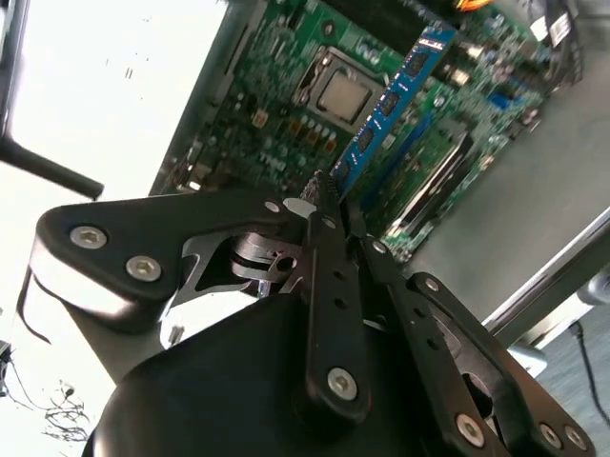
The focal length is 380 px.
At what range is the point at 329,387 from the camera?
0.209ft

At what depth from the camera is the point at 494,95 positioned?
12.68 inches

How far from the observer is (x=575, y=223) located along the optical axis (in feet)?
0.85

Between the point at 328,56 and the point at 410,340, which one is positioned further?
the point at 328,56

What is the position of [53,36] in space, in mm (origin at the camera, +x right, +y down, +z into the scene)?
(-115, -87, 172)

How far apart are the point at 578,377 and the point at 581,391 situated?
13.7 centimetres

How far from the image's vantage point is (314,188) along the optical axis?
15.8 cm

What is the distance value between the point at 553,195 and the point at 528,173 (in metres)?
0.04

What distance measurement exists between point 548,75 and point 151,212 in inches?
13.74

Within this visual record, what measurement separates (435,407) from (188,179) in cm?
29.8

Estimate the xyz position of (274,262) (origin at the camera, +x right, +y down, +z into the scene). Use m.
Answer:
(-0.009, 0.011, 0.117)

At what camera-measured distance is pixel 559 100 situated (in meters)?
0.32

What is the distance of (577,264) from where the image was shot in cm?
22.9

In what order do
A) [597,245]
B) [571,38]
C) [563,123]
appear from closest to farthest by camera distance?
[597,245] < [571,38] < [563,123]

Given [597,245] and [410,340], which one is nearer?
[410,340]

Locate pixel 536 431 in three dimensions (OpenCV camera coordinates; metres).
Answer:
(0.050, 0.044, 0.080)

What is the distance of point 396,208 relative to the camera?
0.31 metres

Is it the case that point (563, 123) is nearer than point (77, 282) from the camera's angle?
No

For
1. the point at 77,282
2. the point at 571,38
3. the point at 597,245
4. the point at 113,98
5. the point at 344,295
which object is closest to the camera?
the point at 77,282

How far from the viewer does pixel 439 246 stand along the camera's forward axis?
1.248ft

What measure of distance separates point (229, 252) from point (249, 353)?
0.04 meters

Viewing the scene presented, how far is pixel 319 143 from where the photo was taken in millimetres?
347

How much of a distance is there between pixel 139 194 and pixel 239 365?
0.564 ft
